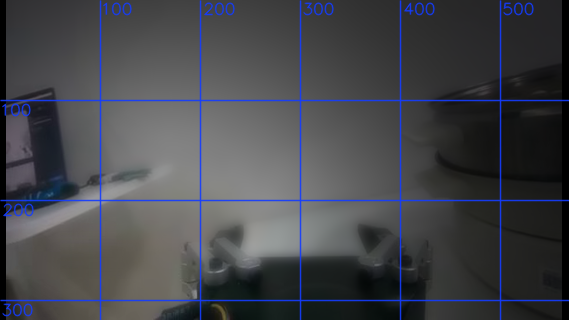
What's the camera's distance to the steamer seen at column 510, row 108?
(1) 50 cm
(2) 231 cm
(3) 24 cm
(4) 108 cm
(3) 24 cm
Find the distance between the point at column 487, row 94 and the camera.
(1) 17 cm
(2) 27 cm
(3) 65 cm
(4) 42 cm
(4) 42 cm
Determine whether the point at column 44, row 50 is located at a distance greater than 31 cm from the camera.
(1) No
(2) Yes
(2) Yes
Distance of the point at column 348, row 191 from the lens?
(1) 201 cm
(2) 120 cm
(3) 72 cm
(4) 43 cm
(3) 72 cm
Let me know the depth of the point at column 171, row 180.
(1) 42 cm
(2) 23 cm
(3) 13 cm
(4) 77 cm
(4) 77 cm
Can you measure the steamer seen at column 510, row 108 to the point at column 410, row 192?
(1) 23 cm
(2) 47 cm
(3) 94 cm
(2) 47 cm
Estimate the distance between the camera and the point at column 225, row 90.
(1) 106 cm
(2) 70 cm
(2) 70 cm
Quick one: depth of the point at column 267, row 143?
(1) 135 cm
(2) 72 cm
(2) 72 cm
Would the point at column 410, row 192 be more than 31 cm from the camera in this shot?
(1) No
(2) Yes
(2) Yes
